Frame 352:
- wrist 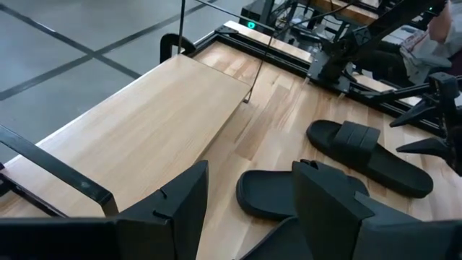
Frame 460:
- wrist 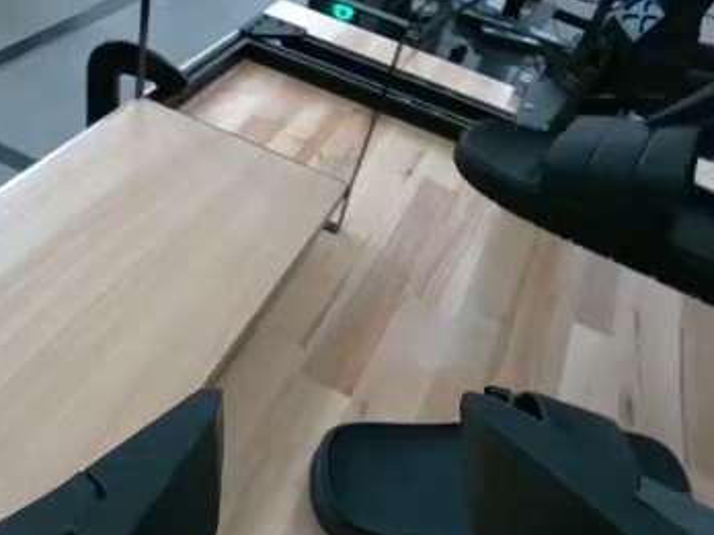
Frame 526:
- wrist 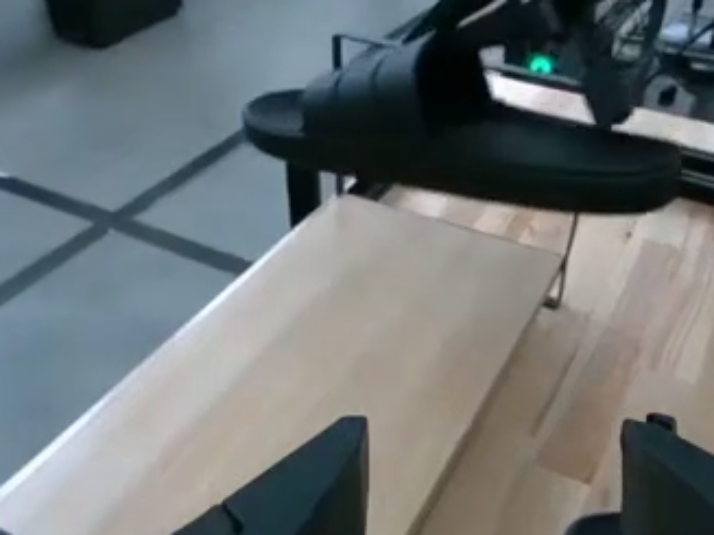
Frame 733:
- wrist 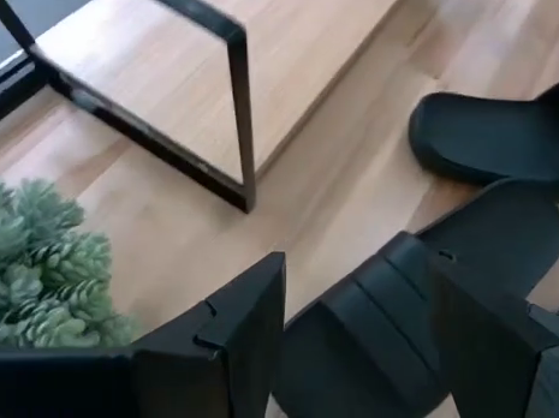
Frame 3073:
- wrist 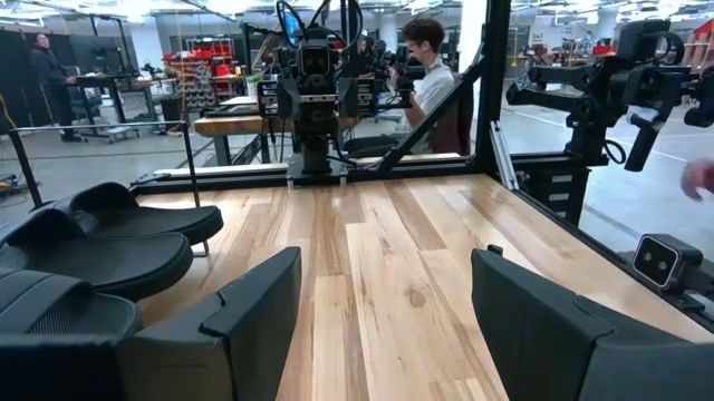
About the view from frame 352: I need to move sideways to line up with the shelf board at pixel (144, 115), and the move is 7 inches to the left.
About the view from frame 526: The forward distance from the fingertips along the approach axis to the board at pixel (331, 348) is 13 inches.
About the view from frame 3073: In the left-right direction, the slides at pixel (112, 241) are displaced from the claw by 11 inches to the left.
